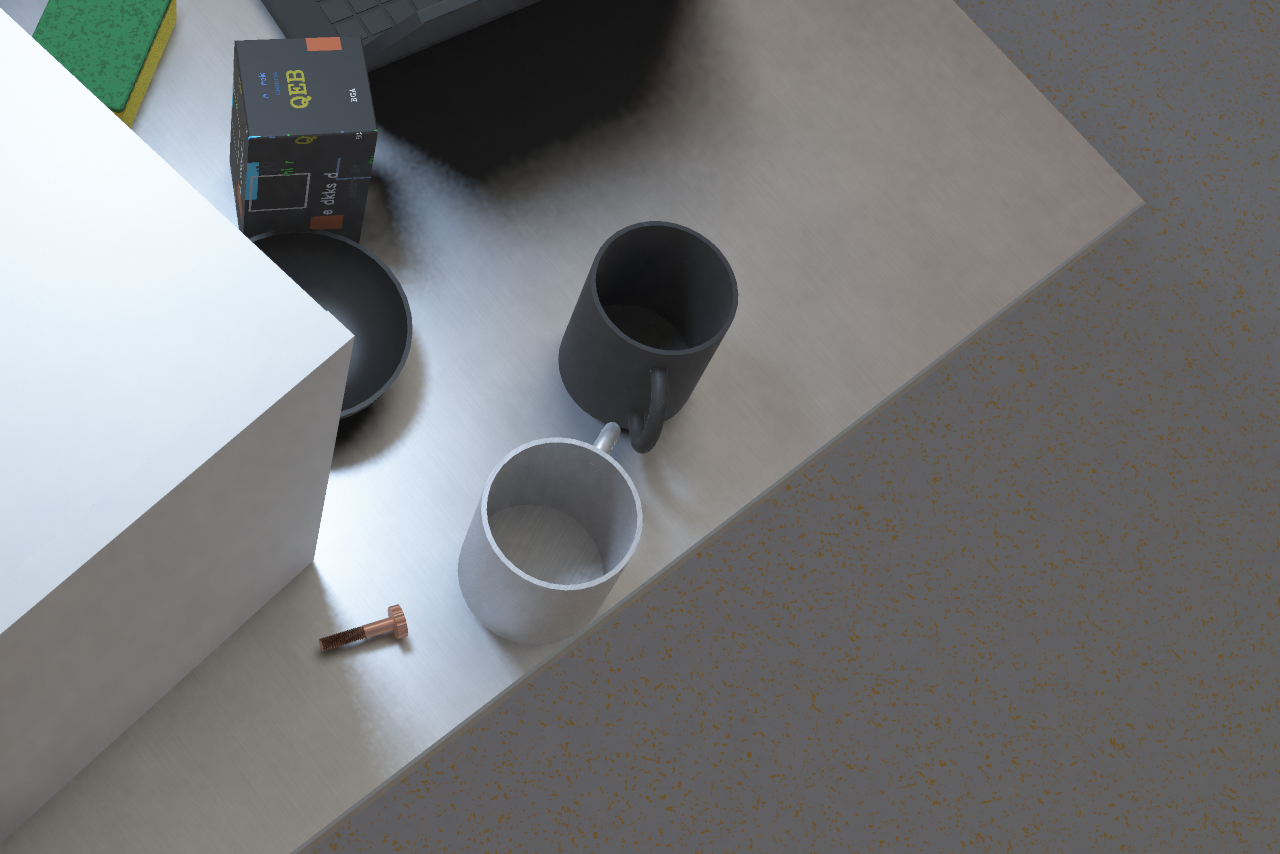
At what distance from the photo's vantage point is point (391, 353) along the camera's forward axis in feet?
3.700

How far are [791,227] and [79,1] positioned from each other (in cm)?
47.6

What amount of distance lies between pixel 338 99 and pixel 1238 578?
5.137ft

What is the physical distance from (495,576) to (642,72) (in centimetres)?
41.8

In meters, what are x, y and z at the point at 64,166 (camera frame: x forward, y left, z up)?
(0.834, 0.256, 0.116)

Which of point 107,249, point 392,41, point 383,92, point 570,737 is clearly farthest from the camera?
point 570,737

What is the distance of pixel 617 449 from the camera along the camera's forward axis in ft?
3.806

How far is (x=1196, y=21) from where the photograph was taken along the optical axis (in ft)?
8.695

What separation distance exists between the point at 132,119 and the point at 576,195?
0.933 feet

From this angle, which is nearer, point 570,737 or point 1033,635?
point 570,737

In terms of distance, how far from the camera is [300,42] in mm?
1076

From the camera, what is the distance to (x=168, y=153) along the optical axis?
46.30 inches

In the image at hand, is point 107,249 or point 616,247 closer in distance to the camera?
point 107,249

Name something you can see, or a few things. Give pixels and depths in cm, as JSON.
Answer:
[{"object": "mug", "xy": [550, 537], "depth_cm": 112.2}]

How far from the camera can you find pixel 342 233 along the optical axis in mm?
1161

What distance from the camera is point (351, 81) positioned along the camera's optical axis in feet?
3.519

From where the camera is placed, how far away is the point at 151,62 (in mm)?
1178

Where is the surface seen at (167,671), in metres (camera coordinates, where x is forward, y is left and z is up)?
(1.005, 0.253, -0.131)
